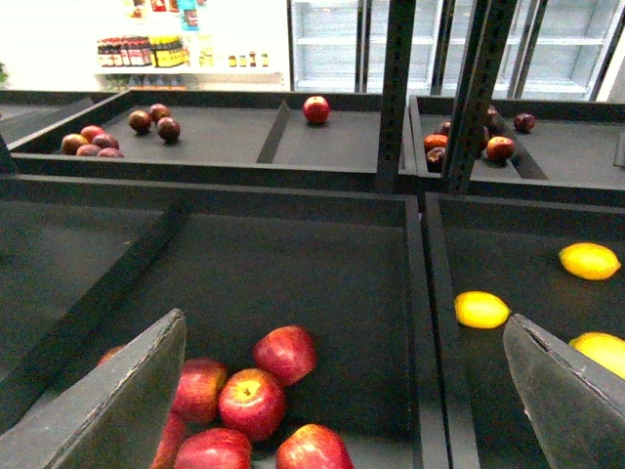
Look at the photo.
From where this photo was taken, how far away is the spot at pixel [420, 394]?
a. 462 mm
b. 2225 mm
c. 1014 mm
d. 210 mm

a

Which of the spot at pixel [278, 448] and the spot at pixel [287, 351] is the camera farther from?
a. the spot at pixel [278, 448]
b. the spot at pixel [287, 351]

b

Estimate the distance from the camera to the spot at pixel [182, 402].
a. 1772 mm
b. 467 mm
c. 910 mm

b

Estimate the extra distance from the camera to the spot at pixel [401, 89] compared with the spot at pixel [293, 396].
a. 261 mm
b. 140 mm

a

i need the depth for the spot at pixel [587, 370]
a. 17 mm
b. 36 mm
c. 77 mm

c

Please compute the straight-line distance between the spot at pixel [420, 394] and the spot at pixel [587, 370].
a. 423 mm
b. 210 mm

a

